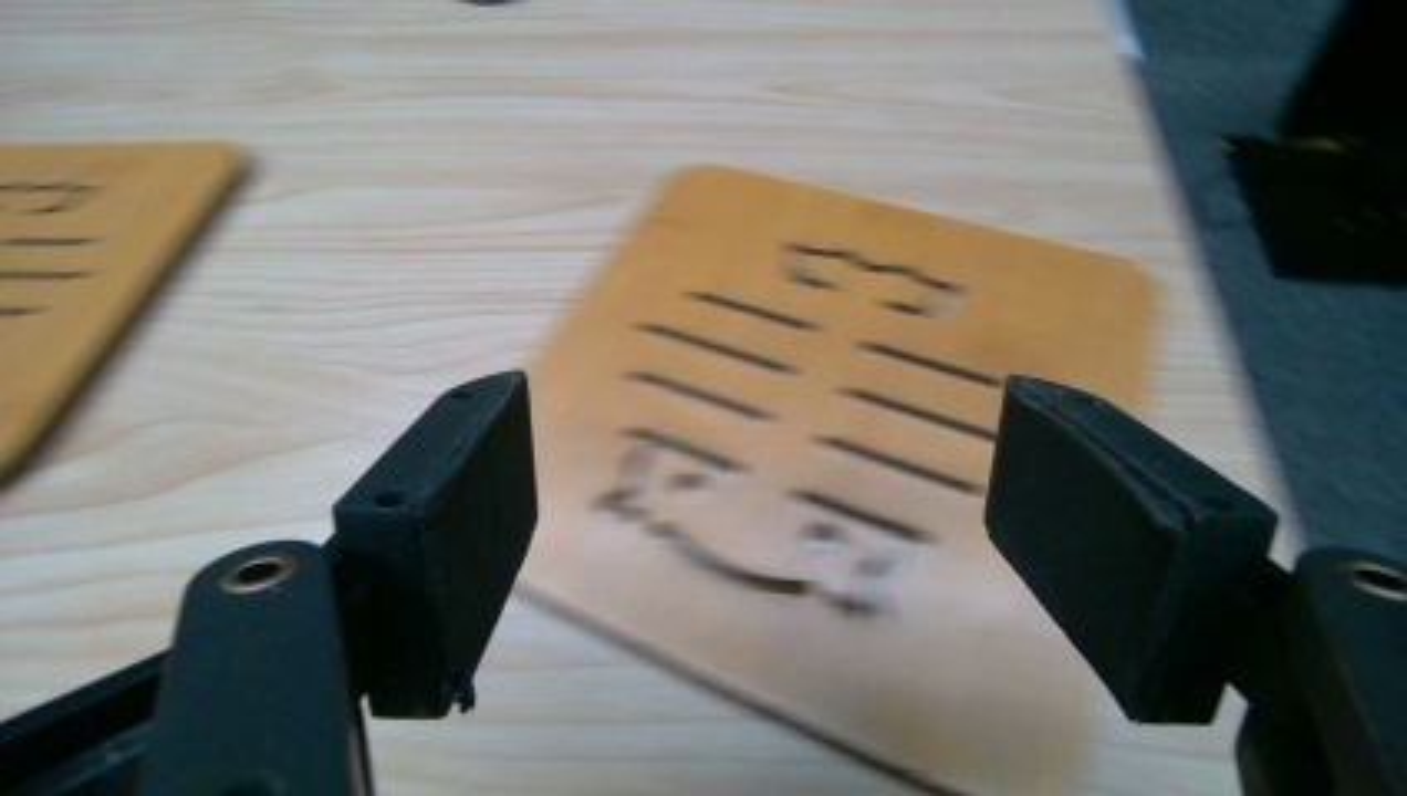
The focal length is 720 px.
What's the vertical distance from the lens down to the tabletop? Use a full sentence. The lens's height over the tabletop is 14.6 cm.
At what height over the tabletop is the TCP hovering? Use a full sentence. The fingertips are 5.0 cm off the tabletop.
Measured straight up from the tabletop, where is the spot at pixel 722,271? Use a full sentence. Relative to the tabletop, the height of the spot at pixel 722,271 is 0.0 cm.
